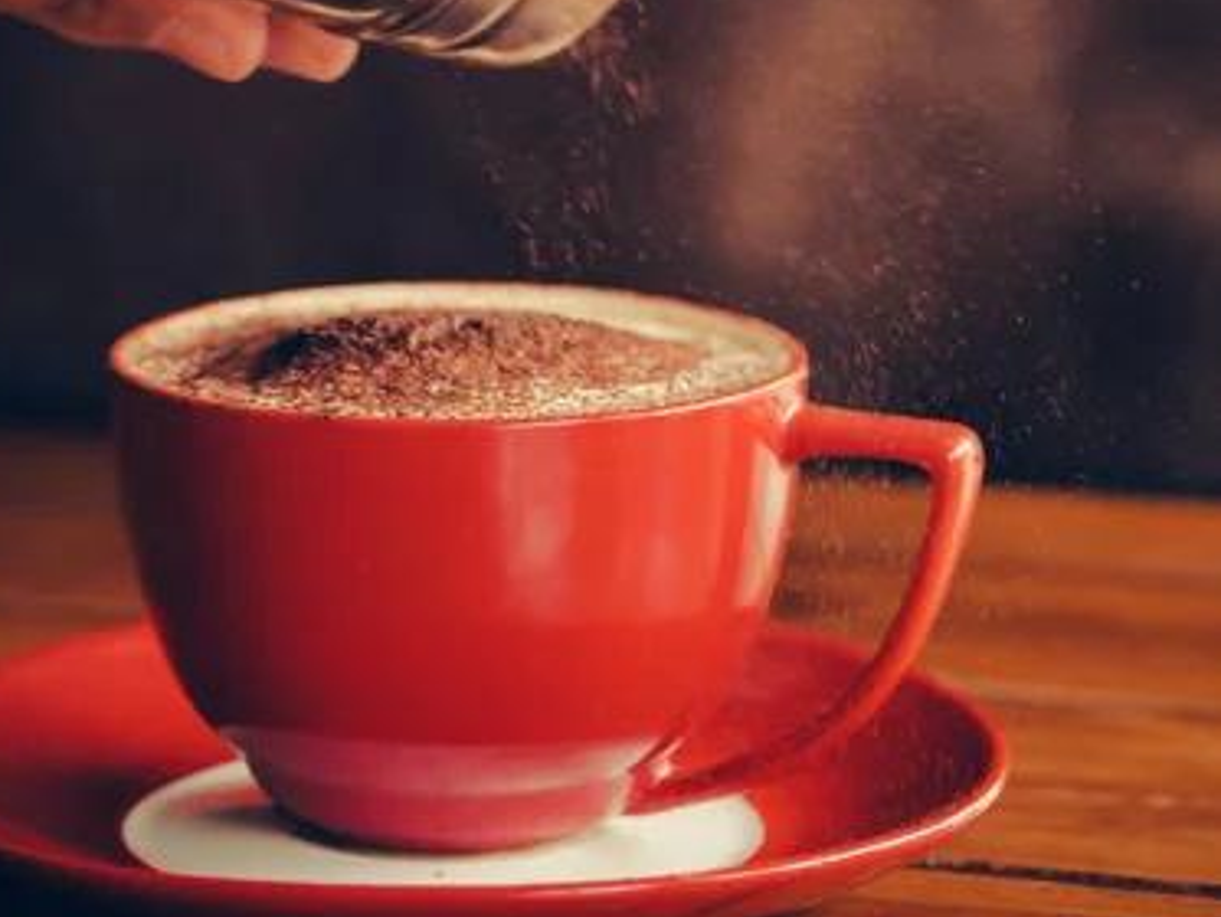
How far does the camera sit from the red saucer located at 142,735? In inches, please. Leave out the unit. 20.9
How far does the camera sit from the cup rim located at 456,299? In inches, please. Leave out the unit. 21.7
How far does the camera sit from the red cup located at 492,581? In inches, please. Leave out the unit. 18.5
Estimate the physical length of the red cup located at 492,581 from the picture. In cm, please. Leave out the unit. 10.4
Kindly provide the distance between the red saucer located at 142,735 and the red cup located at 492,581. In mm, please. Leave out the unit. 84
